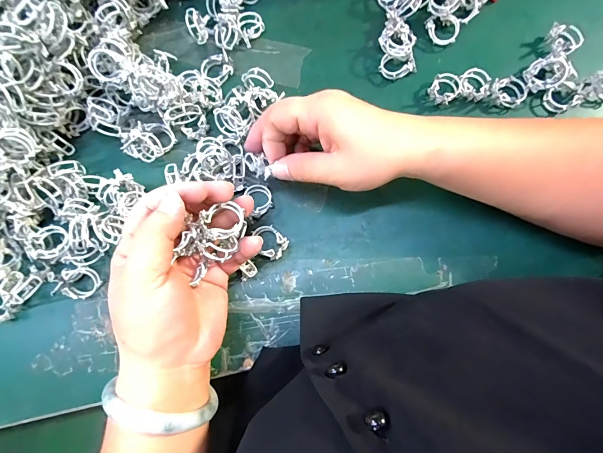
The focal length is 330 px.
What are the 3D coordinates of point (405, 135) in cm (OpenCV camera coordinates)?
(6.9, -6.1, 22.1)

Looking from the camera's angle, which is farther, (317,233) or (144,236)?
(317,233)

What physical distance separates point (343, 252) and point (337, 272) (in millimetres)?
18

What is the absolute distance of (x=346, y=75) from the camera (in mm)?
315

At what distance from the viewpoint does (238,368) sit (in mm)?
265

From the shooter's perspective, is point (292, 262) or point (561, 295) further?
point (292, 262)

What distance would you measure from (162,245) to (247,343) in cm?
12.5

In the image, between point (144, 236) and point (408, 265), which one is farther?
point (408, 265)

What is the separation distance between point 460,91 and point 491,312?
21.0cm

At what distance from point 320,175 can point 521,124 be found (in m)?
0.15

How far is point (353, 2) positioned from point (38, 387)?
0.44 metres

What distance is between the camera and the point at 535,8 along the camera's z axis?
0.32 m

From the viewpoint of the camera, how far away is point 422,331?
0.19 meters

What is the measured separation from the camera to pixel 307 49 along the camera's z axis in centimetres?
32.0

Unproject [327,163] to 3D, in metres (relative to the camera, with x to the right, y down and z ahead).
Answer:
(0.018, -0.043, 0.226)

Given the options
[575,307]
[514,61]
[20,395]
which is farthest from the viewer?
[514,61]

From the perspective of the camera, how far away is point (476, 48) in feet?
1.03

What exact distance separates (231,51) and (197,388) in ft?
0.95

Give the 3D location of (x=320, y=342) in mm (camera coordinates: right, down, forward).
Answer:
(14, 84, 241)

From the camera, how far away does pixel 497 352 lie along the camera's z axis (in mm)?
158

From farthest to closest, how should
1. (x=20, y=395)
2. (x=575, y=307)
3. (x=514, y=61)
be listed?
(x=514, y=61) → (x=20, y=395) → (x=575, y=307)

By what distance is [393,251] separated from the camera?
282 mm

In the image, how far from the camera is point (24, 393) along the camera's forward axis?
26.3cm
